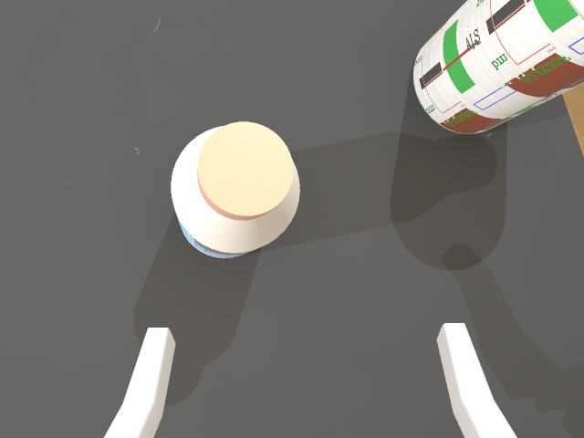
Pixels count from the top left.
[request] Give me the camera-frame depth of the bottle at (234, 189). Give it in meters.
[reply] From the lens, the bottle at (234, 189) is about 0.147 meters away.
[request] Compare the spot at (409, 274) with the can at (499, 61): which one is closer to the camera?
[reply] Between the spot at (409, 274) and the can at (499, 61), the one that comes first in depth is the can at (499, 61).
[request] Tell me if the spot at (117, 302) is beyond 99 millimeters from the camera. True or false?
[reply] true
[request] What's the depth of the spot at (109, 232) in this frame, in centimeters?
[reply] The z-distance from the camera to the spot at (109, 232) is 24.3 centimeters.
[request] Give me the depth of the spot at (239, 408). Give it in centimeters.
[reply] The distance between the lens and the spot at (239, 408) is 24.5 centimeters.
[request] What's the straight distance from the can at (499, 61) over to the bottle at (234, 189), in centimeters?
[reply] Going straight from the can at (499, 61) to the bottle at (234, 189) covers 14.4 centimeters.
